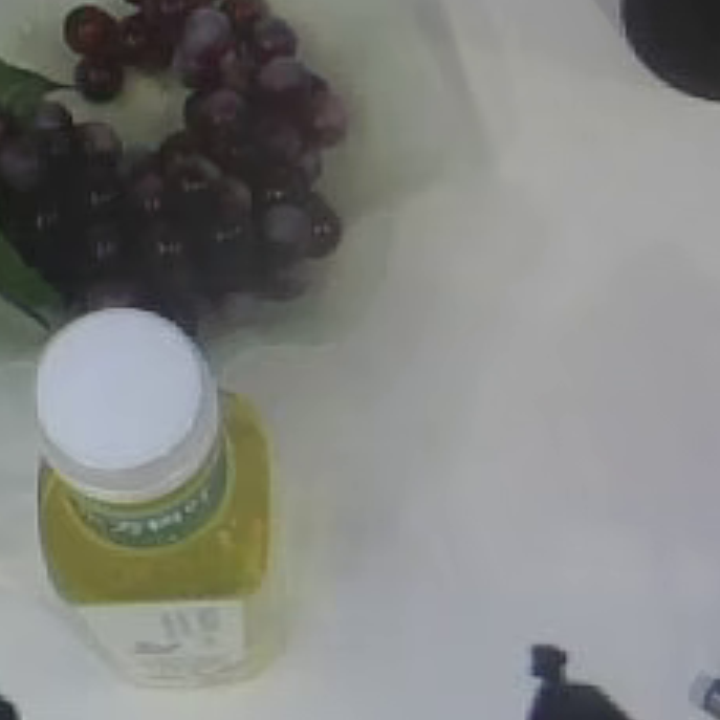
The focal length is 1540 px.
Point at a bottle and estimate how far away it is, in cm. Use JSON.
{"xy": [155, 460], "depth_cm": 32.9}
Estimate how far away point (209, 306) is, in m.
0.52
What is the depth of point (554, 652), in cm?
50.9
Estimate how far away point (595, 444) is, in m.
0.53
